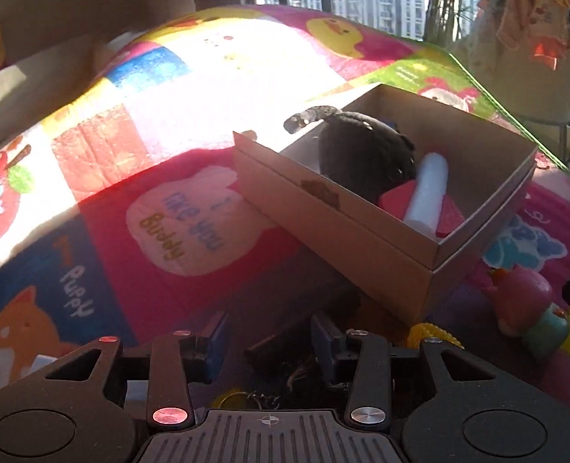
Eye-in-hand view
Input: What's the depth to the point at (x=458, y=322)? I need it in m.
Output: I'd say 0.188 m.
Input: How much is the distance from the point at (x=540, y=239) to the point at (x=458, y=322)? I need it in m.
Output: Close to 0.137 m.
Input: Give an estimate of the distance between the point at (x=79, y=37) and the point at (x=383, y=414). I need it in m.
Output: Looks like 1.440 m.
